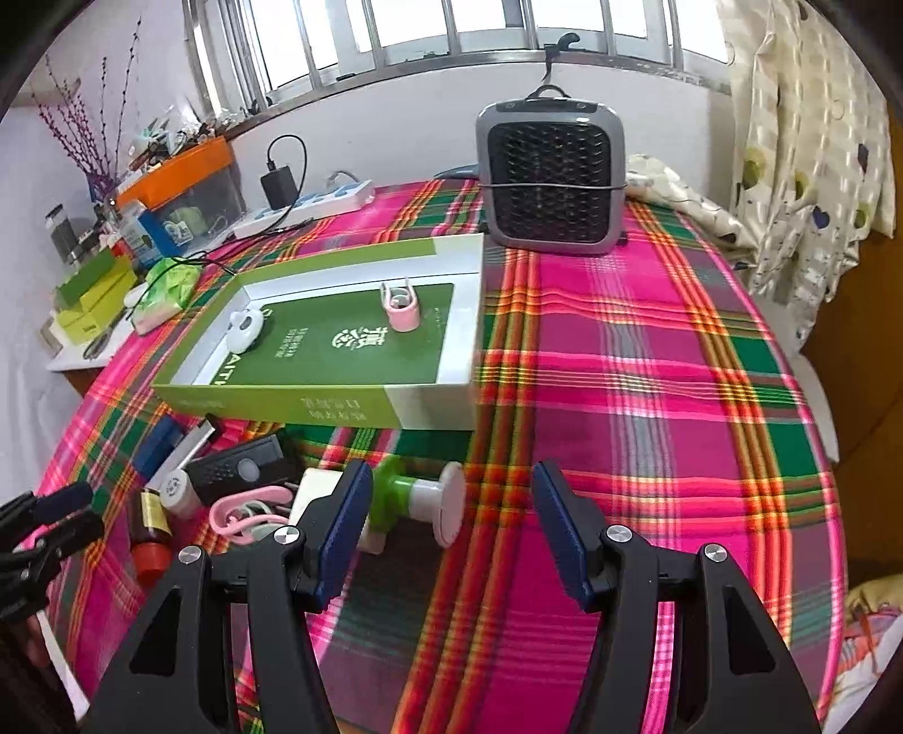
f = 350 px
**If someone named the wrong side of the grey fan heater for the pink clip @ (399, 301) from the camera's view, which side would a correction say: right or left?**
left

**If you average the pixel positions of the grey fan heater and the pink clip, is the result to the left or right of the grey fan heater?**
left

